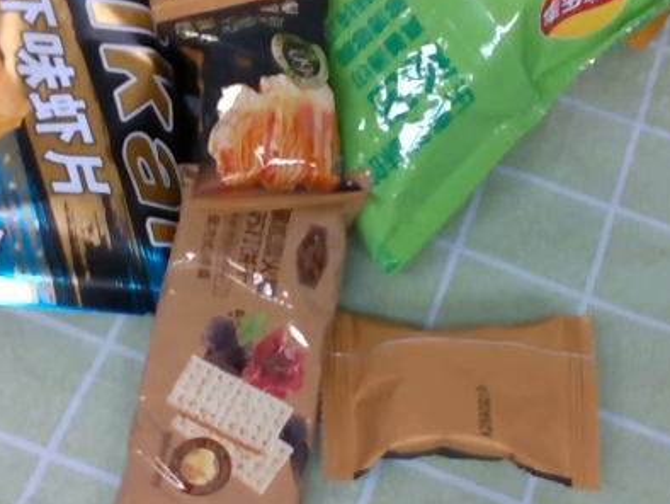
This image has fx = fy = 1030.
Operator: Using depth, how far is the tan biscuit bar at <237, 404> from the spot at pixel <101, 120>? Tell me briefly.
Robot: It comes to 0.100 m.
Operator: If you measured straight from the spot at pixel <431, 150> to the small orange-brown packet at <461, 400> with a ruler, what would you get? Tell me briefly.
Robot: About 0.081 m.
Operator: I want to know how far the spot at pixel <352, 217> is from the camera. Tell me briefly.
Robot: Roughly 0.330 m.
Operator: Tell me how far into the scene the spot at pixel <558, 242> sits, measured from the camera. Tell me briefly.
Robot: Roughly 0.358 m from the viewpoint.
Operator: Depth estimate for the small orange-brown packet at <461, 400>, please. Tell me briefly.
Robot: It's about 0.301 m away.
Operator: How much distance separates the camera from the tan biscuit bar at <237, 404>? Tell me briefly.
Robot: I'd estimate 0.297 m.
